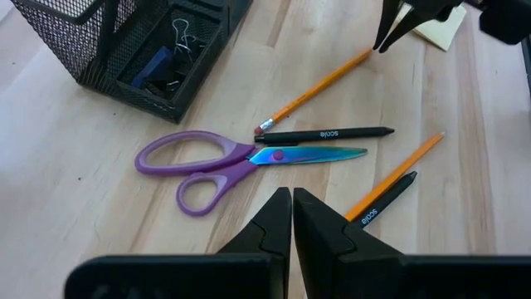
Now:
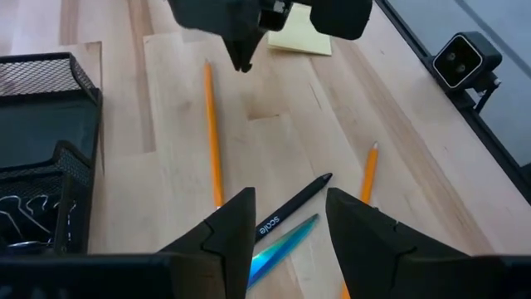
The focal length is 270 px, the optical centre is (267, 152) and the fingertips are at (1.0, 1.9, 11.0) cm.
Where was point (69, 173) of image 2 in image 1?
[221, 26]
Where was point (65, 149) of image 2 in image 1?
[227, 7]
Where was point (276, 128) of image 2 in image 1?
[370, 79]
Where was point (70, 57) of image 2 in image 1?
out of view
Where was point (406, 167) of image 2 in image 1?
[459, 163]
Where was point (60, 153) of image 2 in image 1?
[225, 7]
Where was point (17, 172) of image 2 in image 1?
[197, 6]
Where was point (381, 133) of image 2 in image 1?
[452, 128]
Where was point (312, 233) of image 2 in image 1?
[354, 159]
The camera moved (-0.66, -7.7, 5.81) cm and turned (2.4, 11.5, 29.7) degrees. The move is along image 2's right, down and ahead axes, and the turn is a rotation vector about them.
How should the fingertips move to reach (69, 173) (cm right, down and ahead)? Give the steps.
Match in image 1: (221, 26)
Lens distortion: small
With the camera's turn undone = (221, 26) rotated by (-2.4, -11.5, -29.7) degrees = (107, 85)
Disparity in y = 85 - 173 = -88 px
Pixels from centre = 85 - 152 = -67 px
Depth = (focal length · move down - pixels from centre · move ahead) / disparity = (270 · (-7.7) - (-67) · 5.81) / (-88) = (-2079 - (-389.27)) / (-88) = -1689.73 / (-88) = 19.2 cm
Right of the camera ≈ -14.3 cm
Down from the camera ≈ 1.5 cm
From the fingertips = (right, down, depth) - fingertips = (-14.3, 1.5, 19.2) - (1.0, 1.9, 11.0) = (-15.3, -0.4, 8.2) cm
Between the fingers? no
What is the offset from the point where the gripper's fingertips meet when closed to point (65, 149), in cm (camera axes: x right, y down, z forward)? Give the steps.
Match in image 1: (227, 7)
Lens distortion: small
With the camera's turn undone = (227, 7) rotated by (-2.4, -11.5, -29.7) degrees = (103, 65)
Disparity in y = 65 - 149 = -84 px
Pixels from centre = 65 - 152 = -87 px
Depth = (focal length · move down - pixels from centre · move ahead) / disparity = (270 · (-7.7) - (-87) · 5.81) / (-84) = (-2079 - (-505.47)) / (-84) = -1573.53 / (-84) = 18.7 cm
Right of the camera ≈ -14.2 cm
Down from the camera ≈ -0.2 cm
From the fingertips = (right, down, depth) - fingertips = (-14.2, -0.2, 18.7) - (1.0, 1.9, 11.0) = (-15.2, -2.1, 7.7) cm
Between the fingers? no
